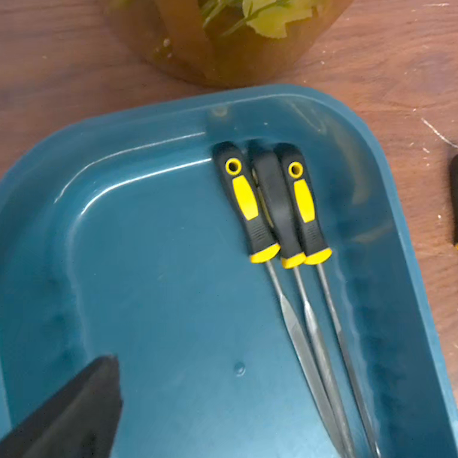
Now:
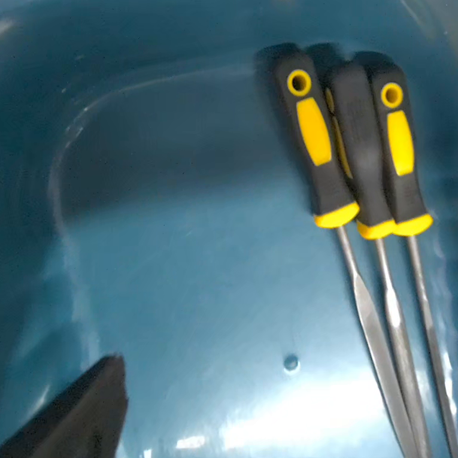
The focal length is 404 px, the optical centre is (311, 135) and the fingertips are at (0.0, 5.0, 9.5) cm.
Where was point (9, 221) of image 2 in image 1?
[43, 268]
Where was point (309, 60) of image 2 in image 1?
[239, 151]
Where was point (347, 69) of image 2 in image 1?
[264, 155]
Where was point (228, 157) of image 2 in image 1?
[188, 218]
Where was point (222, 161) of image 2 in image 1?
[183, 223]
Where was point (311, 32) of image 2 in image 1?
[242, 133]
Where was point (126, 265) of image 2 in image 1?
[117, 301]
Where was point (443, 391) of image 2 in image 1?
[354, 380]
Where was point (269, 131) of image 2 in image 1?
[216, 198]
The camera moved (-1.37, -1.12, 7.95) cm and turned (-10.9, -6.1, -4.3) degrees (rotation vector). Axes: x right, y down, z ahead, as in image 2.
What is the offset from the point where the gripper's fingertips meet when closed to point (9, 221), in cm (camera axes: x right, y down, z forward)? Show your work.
Match in image 1: (43, 268)
Lens distortion: small
With the camera's turn undone = (43, 268) rotated by (10.9, 6.1, 4.3) degrees = (104, 165)
Shift in x = 104 − 9 = 95 px
Pixels from centre = 104 − 311 = -207 px
Depth = (focal length × move right − pixels from centre × move ahead) / shift = (404 × (-1.37) − (-207) × 7.95) / 95 = (-553.48 − (-1645.65)) / 95 = 1092.17 / 95 = 11.5 cm
Right of the camera ≈ -8.6 cm
Down from the camera ≈ 2.3 cm
From the fingertips = (right, down, depth) − fingertips = (-8.6, 2.3, 11.5) − (0.0, 5.0, 9.5) = (-8.6, -2.7, 2.0) cm
Between the fingers? no
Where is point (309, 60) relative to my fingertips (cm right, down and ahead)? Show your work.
Match in image 1: (239, 151)
Lens distortion: small
With the camera's turn undone = (239, 151) rotated by (10.9, 6.1, 4.3) degrees = (284, 70)
Shift in x = 284 − 309 = -25 px
Pixels from centre = 284 − 311 = -27 px
Depth = (focal length × move right − pixels from centre × move ahead) / shift = (404 × (-1.37) − (-27) × 7.95) / (-25) = (-553.48 − (-214.65)) / (-25) = -338.83 / (-25) = 13.6 cm
Right of the camera ≈ -0.1 cm
Down from the camera ≈ -2.3 cm
From the fingertips = (right, down, depth) − fingertips = (-0.1, -2.3, 13.6) − (0.0, 5.0, 9.5) = (-0.1, -7.3, 4.1) cm
Between the fingers? no
